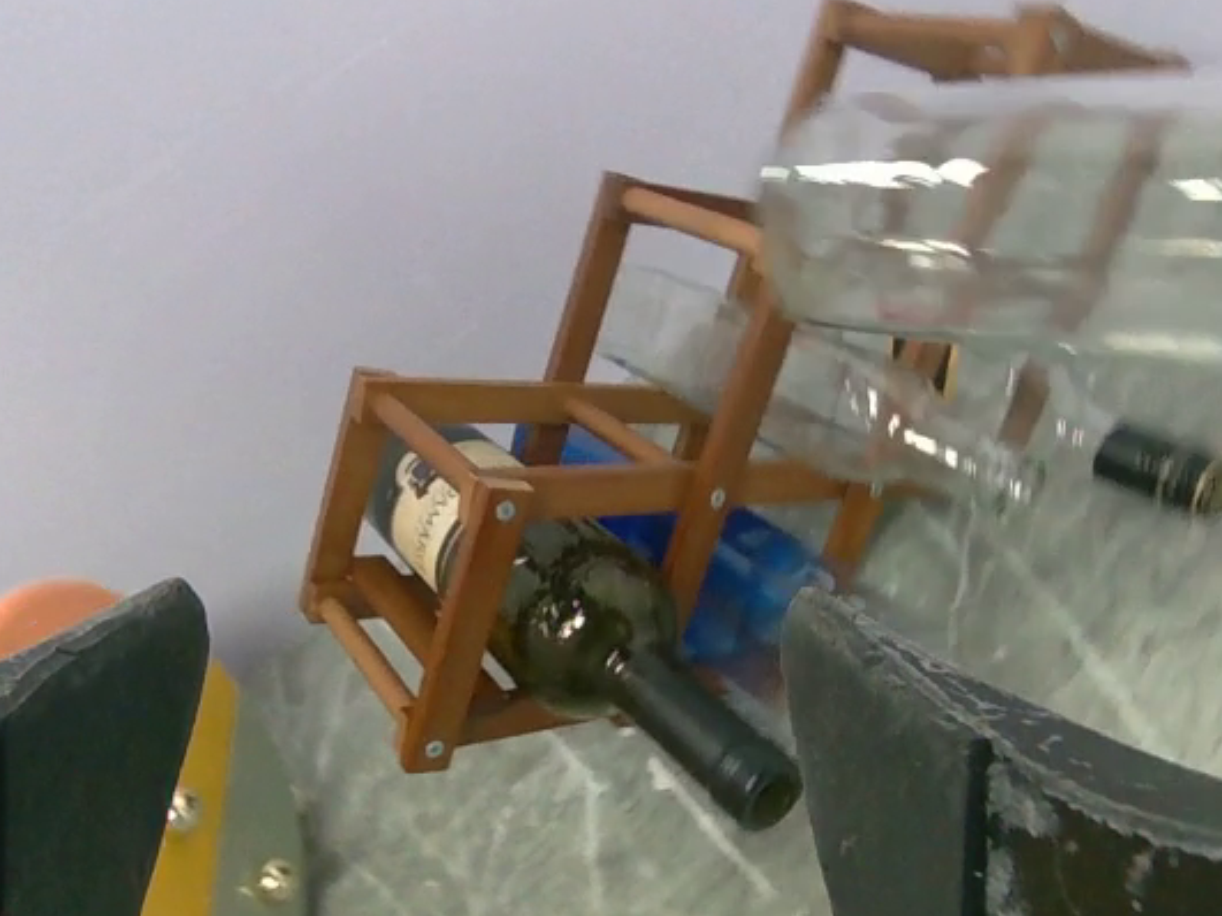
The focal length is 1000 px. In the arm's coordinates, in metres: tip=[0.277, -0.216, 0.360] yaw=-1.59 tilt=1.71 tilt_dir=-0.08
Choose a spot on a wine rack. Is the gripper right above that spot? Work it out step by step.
Wine rack: pixel (700, 477)
Spot straight below the gripper: below the image
Gap right in the image ≈ 0.004 m
Gap up in the image ≈ 0.212 m
Image right, in the arm's axes = (cos(yaw), sin(yaw)) = (cos(-1.59), sin(-1.59)) = (-0.019, -1.000)
Image up, in the arm's axes = (-sin(yaw), cos(yaw)) = (1.000, -0.019)
Move = gap right × image right + gap up × image up = 0.004 × (-0.019, -1.000) + 0.212 × (1.000, -0.019) = (0.212, -0.008) m
New position = tip + move = (0.277, -0.216) + (0.212, -0.008) = (0.489, -0.224) m
Distance to move = √(0.212² + (-0.008)²) = 0.212 m
Lined up (within 0.02 m)? 0.212 ≥ 0.02, so no
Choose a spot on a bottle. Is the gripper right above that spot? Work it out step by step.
Bottle: pixel (585, 622)
Spot straight below the gripper: below the image
Gap right in the image ≈ -0.049 m
Gap up in the image ≈ 0.150 m
Image right, in the arm's axes = (cos(yaw), sin(yaw)) = (cos(-1.59), sin(-1.59)) = (-0.019, -1.000)
Image up, in the arm's axes = (-sin(yaw), cos(yaw)) = (1.000, -0.019)
Move = gap right × image right + gap up × image up = -0.049 × (-0.019, -1.000) + 0.150 × (1.000, -0.019) = (0.151, 0.046) m
New position = tip + move = (0.277, -0.216) + (0.151, 0.046) = (0.428, -0.170) m
Distance to move = √(0.151² + 0.046²) = 0.158 m
Lined up (within 0.02 m)? 0.158 ≥ 0.02, so no
